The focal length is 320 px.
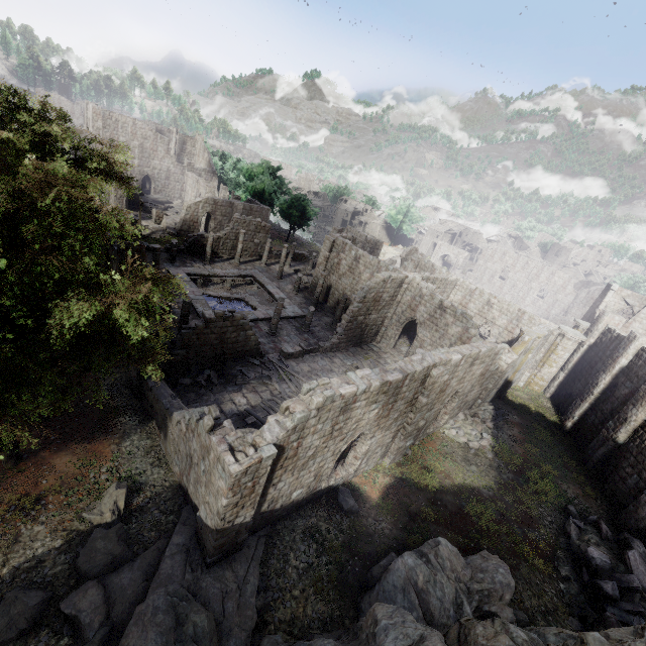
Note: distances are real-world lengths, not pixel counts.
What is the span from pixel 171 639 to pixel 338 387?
8213 mm

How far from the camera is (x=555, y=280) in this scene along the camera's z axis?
59.9 m

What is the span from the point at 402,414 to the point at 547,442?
48.5 feet

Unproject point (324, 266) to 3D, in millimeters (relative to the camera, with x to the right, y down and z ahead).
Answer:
(161, -5973, 34438)

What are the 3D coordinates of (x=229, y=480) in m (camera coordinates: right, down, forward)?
(-2.47, 4.18, 8.55)

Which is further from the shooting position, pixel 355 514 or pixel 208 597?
pixel 355 514

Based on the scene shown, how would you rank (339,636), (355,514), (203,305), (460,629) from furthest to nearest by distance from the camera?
(203,305) > (355,514) > (339,636) > (460,629)

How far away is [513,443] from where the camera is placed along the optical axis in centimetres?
2166

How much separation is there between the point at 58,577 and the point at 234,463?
23.5ft

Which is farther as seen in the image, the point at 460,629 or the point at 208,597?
the point at 208,597

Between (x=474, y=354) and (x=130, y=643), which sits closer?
(x=130, y=643)

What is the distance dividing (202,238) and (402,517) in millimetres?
32022

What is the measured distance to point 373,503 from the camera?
49.1 feet

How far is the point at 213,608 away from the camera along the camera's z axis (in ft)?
31.9

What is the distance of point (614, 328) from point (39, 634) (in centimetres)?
3522

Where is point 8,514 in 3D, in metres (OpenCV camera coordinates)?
(-10.75, 6.54, 11.05)

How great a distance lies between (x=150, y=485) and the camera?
1320 centimetres

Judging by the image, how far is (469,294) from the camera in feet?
108

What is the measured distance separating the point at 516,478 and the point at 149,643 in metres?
18.7

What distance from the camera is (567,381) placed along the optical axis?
2781 centimetres

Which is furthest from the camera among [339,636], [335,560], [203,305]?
[203,305]

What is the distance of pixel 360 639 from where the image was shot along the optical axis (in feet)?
26.9

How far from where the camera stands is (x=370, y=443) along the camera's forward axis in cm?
1473
